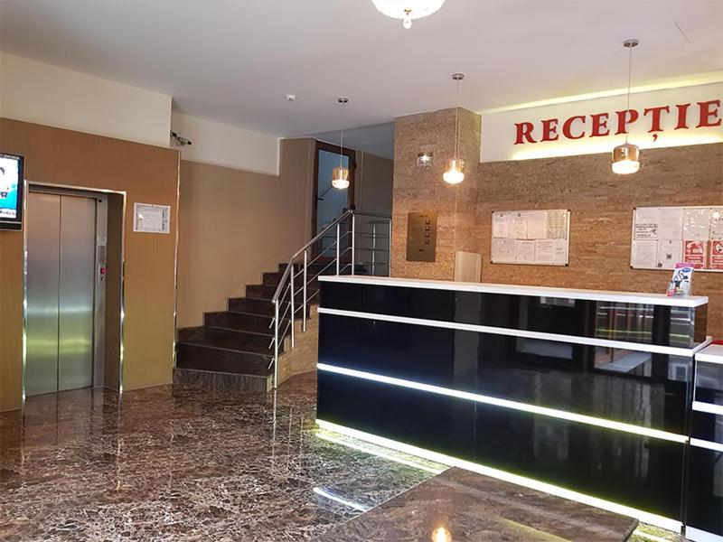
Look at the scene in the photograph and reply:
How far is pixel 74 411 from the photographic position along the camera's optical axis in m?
5.18

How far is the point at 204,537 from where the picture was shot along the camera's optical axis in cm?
291

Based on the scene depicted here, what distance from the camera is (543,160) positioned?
6258 mm

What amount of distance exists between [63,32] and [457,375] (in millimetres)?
4266

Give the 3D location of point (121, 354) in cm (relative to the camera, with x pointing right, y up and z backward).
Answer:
(-263, -92, -596)

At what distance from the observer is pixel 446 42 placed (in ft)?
14.9

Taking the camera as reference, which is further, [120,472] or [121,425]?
[121,425]

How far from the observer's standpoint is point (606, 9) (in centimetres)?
390

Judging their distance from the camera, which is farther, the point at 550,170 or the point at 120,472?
the point at 550,170

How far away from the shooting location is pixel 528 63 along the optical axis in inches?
196

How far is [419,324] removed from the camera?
413 centimetres

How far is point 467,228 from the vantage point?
661cm

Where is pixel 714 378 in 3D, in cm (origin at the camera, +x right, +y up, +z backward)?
(191, -58, -294)

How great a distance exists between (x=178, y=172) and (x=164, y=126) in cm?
55

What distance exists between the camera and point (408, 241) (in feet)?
22.2

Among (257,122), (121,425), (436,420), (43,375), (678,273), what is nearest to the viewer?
(678,273)

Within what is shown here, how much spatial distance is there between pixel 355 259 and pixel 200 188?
3.24 m

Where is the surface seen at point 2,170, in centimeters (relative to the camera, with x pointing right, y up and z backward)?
(-321, 90, -487)

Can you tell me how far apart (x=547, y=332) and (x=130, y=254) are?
453 cm

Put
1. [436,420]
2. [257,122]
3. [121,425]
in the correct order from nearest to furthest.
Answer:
[436,420] → [121,425] → [257,122]

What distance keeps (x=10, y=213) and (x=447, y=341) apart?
4.08 metres

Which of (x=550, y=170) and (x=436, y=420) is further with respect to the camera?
(x=550, y=170)

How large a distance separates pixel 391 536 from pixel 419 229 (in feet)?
16.2
